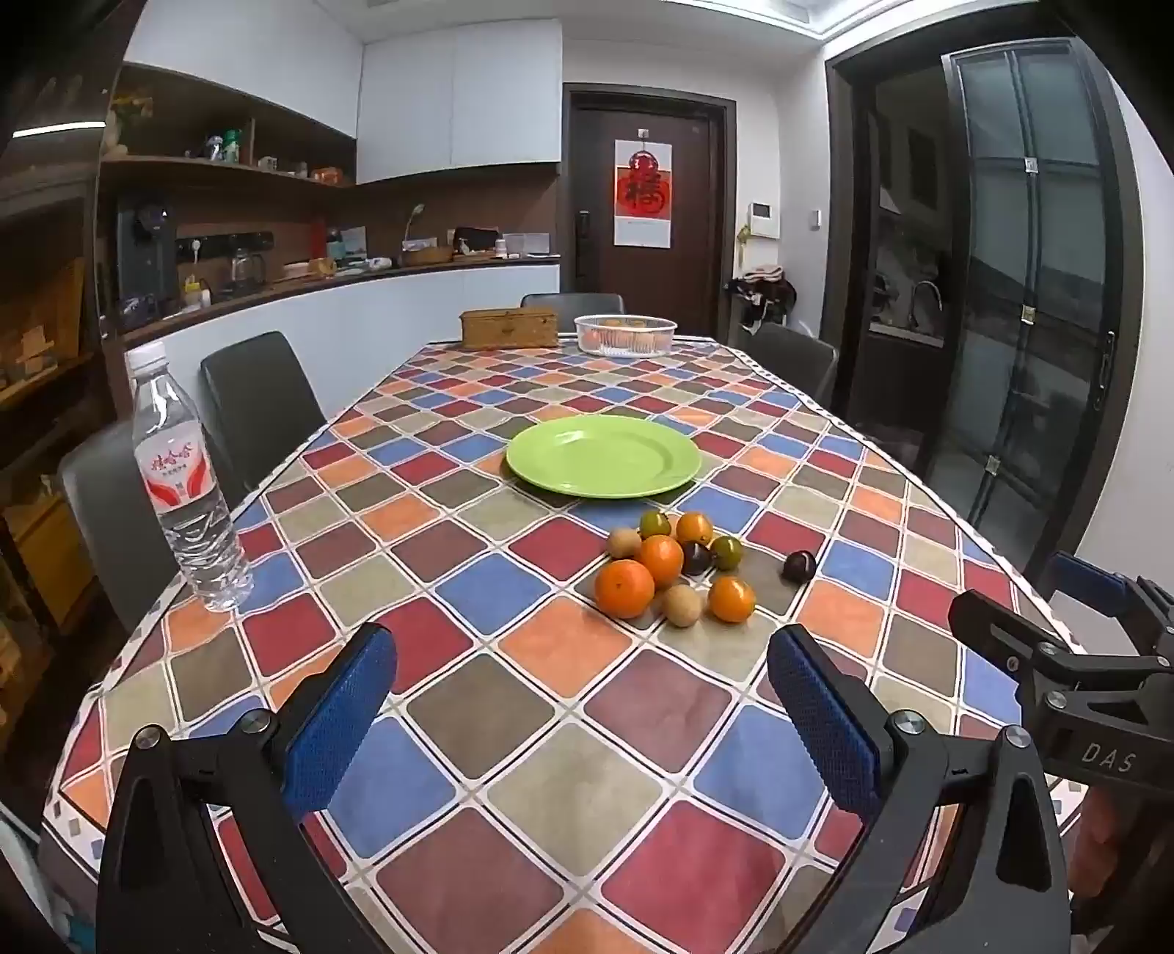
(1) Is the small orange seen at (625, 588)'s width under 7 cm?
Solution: yes
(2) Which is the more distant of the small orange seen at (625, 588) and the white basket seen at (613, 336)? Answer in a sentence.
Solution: Comparing the white basket seen at (613, 336) and the small orange seen at (625, 588), the more distant object is the white basket.
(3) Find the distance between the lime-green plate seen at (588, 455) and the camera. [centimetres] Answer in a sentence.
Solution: In camera coordinates, the lime-green plate seen at (588, 455) has a depth of 53.2 cm.
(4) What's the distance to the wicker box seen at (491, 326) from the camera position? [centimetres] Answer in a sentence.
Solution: The camera sees the wicker box seen at (491, 326) at a depth of 109.4 cm.
